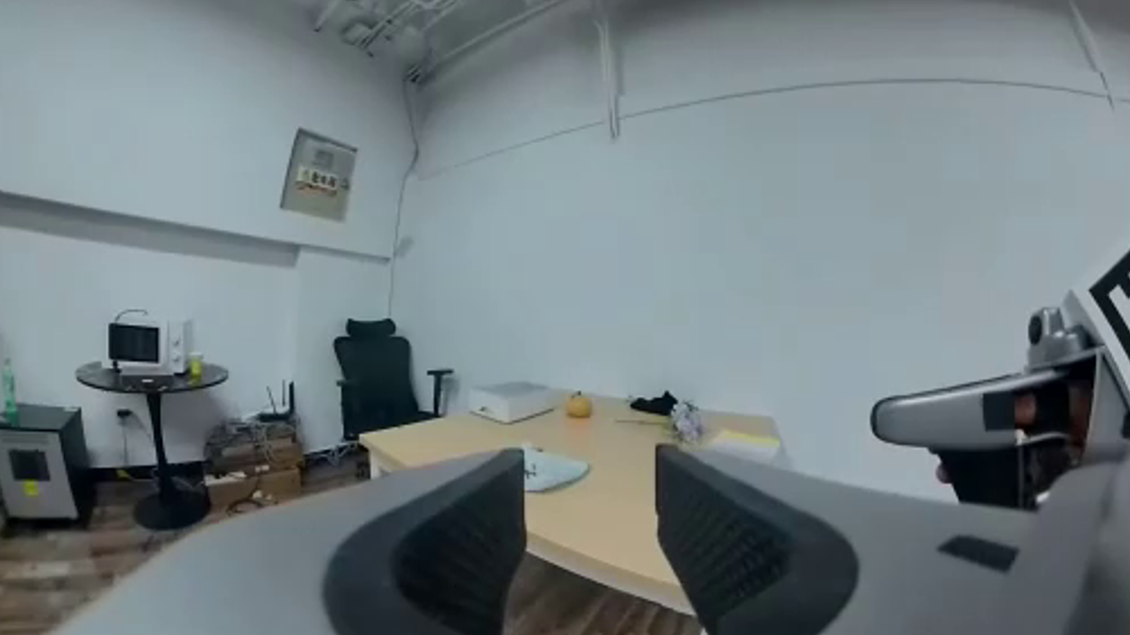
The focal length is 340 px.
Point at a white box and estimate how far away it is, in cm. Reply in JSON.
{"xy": [514, 398], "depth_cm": 108.2}
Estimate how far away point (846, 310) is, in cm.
109.7
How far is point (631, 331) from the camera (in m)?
1.499
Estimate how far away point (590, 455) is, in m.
0.845
